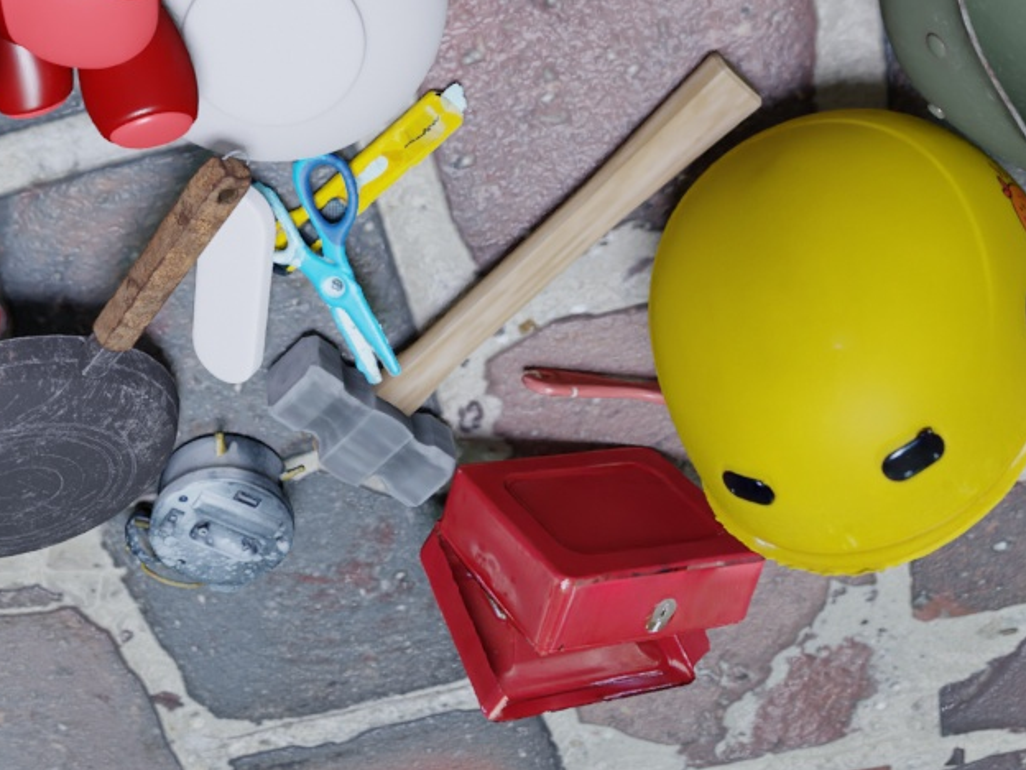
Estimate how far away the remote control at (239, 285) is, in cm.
84.3
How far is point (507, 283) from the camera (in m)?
0.821
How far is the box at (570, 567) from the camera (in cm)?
88.6
